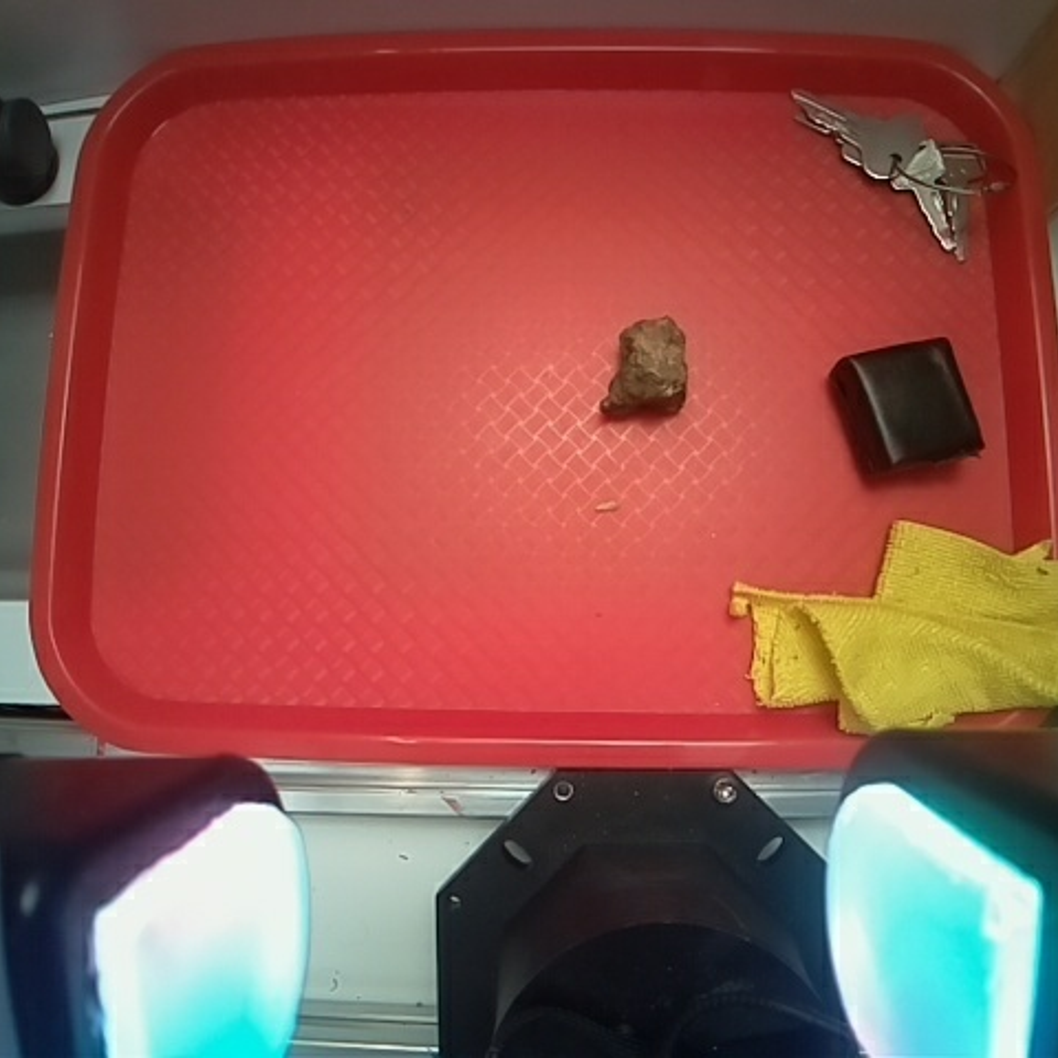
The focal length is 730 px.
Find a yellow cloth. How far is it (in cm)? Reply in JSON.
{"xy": [942, 638], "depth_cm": 27.5}
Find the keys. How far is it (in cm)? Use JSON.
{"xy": [904, 157], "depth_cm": 30.5}
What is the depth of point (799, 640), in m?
0.288
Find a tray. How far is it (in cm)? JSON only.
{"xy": [532, 721], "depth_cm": 28.6}
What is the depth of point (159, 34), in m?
0.300
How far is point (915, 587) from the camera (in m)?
0.288
